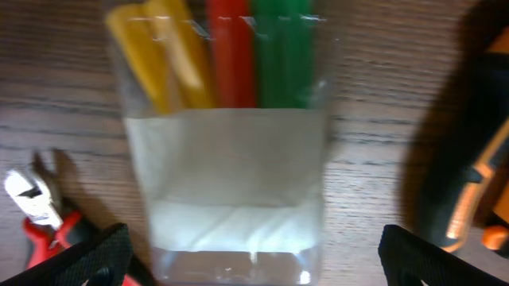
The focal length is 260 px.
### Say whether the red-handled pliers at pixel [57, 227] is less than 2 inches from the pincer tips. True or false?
False

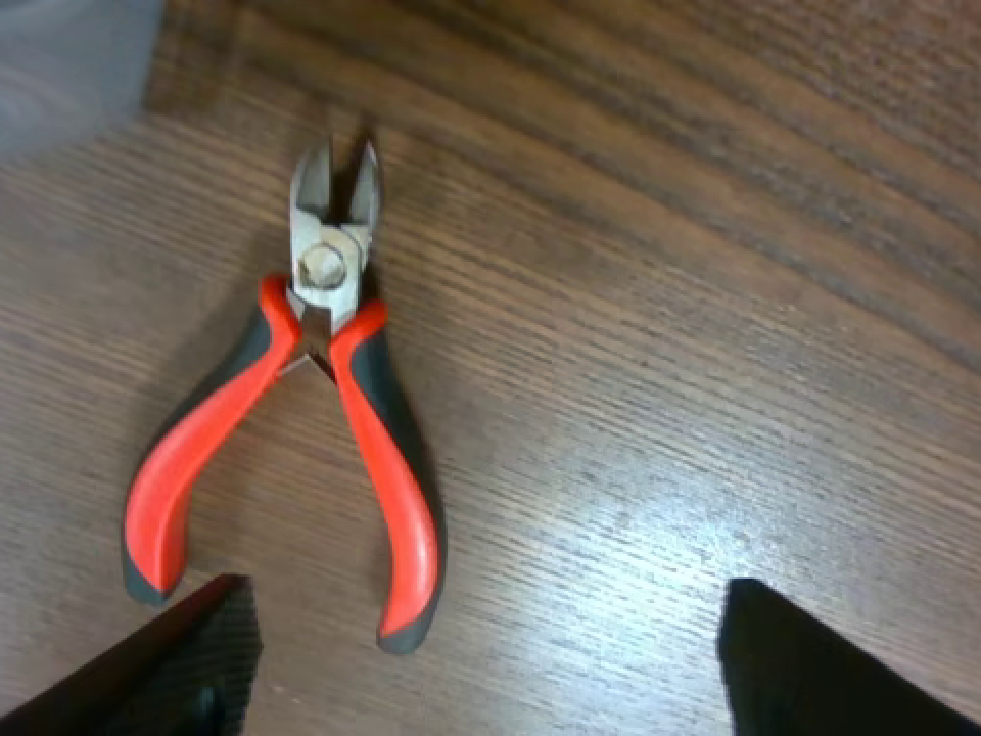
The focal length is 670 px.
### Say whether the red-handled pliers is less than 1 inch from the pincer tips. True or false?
False

